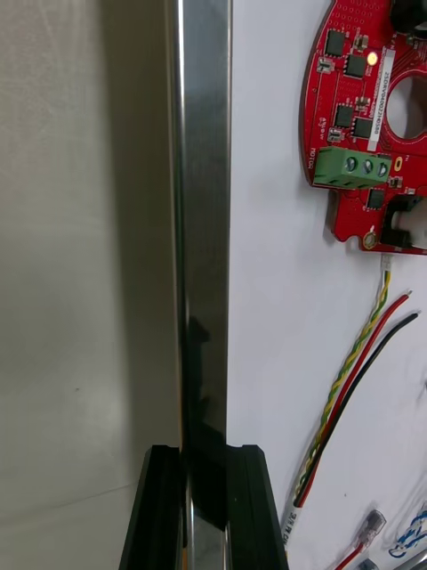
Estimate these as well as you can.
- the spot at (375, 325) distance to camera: 0.208 metres
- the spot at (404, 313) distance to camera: 0.216 metres
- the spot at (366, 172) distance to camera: 0.148 metres
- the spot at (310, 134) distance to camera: 0.147 metres
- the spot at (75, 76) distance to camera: 0.111 metres
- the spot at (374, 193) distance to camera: 0.166 metres
